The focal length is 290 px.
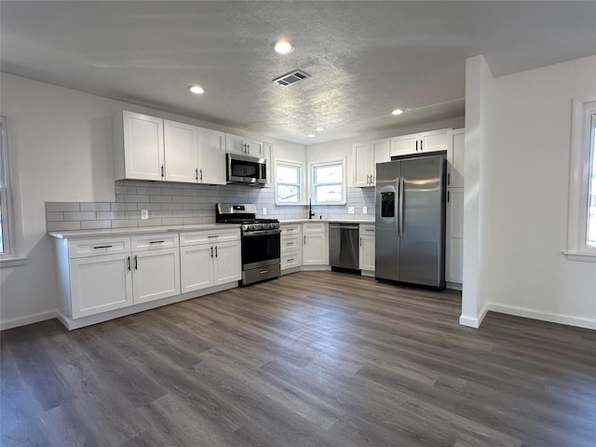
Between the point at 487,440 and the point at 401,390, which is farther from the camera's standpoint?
the point at 401,390

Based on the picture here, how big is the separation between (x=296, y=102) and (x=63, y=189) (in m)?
2.78

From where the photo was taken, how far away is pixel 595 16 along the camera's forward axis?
6.63ft

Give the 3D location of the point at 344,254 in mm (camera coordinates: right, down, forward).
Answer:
(798, 540, 5086)

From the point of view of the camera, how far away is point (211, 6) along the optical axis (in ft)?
6.20

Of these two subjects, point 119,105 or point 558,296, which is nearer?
point 558,296

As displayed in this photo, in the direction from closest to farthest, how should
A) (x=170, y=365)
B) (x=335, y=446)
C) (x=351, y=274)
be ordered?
(x=335, y=446) < (x=170, y=365) < (x=351, y=274)

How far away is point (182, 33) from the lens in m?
2.19

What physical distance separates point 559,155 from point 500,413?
247 cm

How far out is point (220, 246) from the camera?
3943mm

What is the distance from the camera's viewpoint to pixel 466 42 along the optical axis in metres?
2.36

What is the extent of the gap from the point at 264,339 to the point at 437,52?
287 cm

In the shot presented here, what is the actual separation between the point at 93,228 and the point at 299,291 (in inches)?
102

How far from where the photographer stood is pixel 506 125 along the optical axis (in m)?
3.04

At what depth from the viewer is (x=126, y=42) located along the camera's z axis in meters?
2.29

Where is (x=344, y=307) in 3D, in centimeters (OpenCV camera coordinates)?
(52, 95, 333)

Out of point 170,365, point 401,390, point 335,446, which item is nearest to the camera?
point 335,446

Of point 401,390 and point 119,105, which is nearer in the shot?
point 401,390

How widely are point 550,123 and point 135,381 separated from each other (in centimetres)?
414

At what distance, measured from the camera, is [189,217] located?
4227 mm

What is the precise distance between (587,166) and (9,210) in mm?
5502

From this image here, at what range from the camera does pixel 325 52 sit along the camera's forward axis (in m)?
2.46

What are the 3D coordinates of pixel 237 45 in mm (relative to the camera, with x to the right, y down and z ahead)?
(-485, -1418, 2336)
